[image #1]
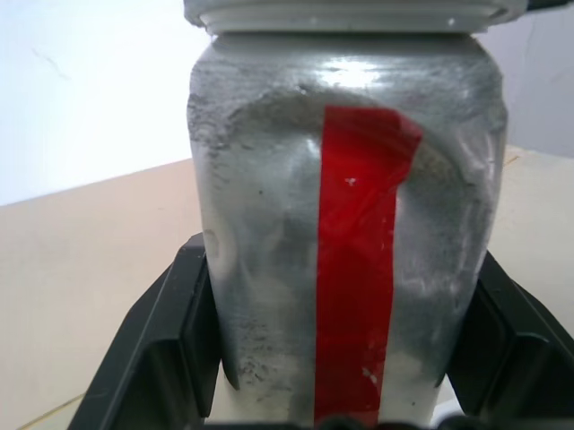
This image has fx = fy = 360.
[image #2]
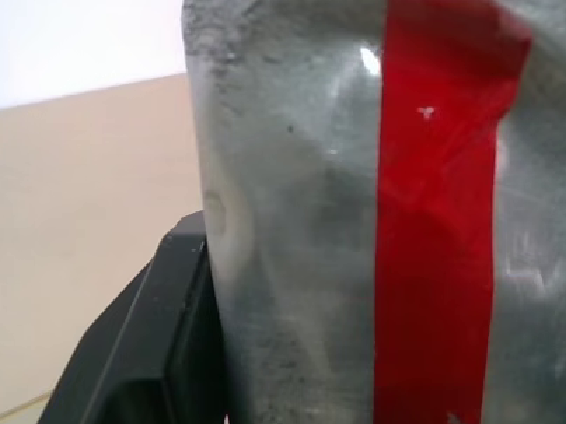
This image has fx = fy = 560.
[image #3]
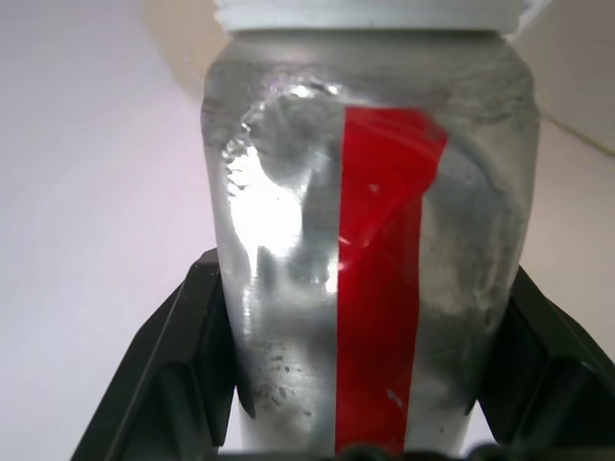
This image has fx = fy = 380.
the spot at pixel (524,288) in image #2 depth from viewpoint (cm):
5.6
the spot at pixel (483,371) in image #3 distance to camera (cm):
6.7
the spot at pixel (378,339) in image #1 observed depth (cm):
6.1
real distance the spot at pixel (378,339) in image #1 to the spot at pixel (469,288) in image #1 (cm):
1.9
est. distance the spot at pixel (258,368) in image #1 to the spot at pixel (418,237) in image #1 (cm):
3.9
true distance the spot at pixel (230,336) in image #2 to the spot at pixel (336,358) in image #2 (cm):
1.4
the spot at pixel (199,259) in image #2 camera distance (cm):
7.3
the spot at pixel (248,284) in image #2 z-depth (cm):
6.2
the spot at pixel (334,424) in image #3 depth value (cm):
6.5
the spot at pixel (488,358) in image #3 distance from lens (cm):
6.7
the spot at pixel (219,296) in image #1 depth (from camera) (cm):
6.5
